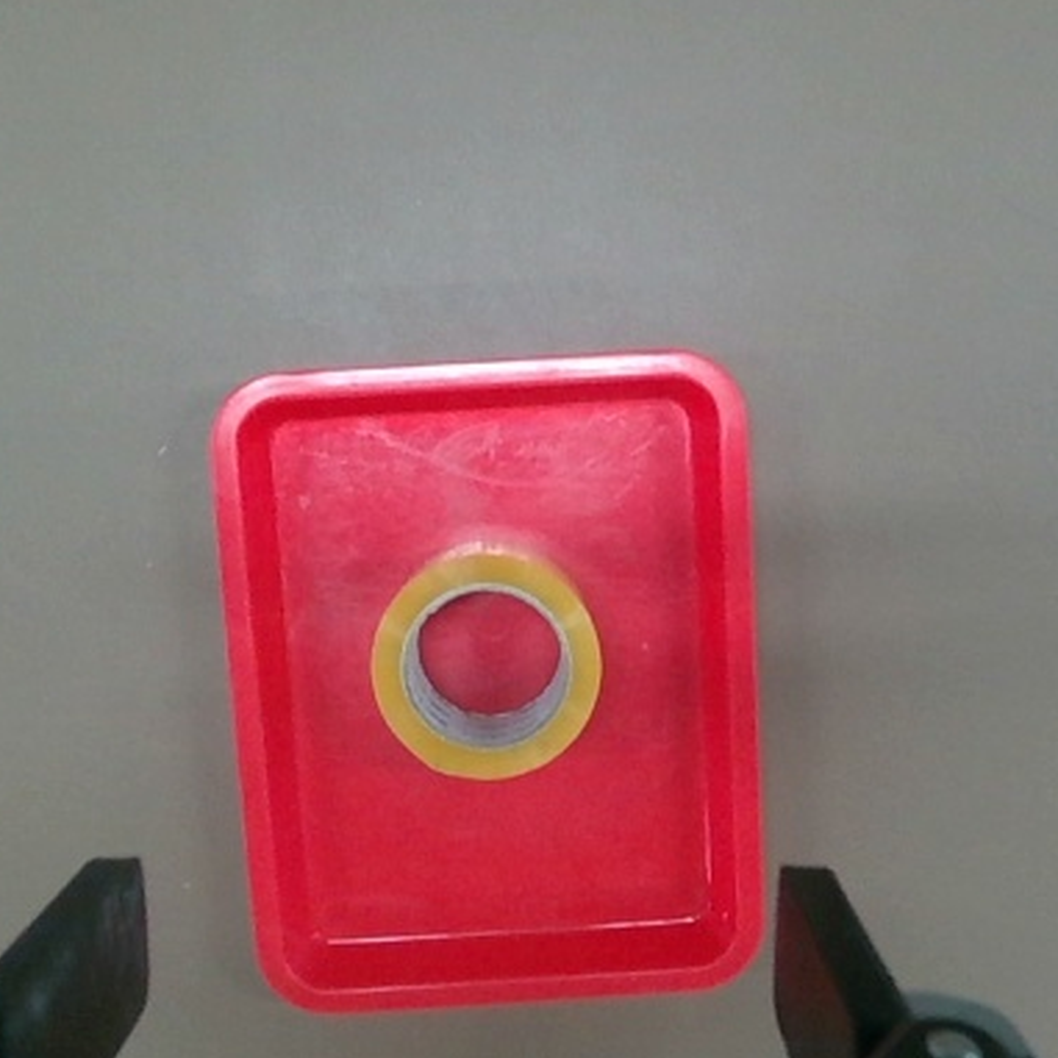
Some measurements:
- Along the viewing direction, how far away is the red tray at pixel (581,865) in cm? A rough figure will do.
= 58
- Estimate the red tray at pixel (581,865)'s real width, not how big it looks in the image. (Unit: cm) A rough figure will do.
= 26
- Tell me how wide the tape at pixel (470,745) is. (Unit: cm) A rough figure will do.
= 11
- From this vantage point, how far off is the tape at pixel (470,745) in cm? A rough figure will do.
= 53
